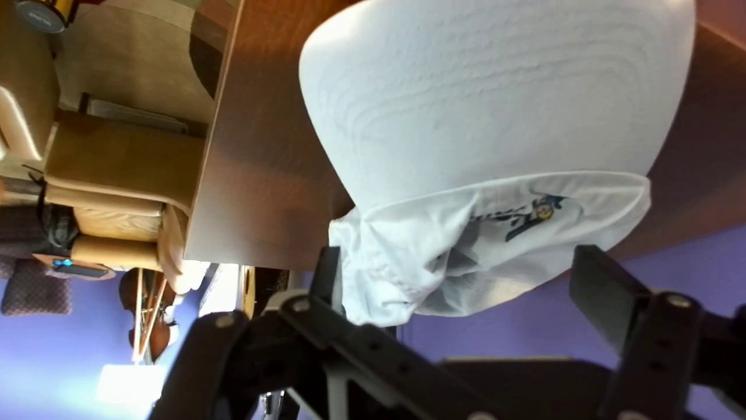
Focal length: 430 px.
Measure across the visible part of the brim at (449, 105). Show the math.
Actual size ≈ 14.6 cm
Edges: (306, 105), (677, 105)
Size in the image = 677 - 306 = 371 px
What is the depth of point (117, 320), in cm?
417.2
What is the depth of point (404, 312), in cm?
24.7
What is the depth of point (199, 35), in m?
1.93
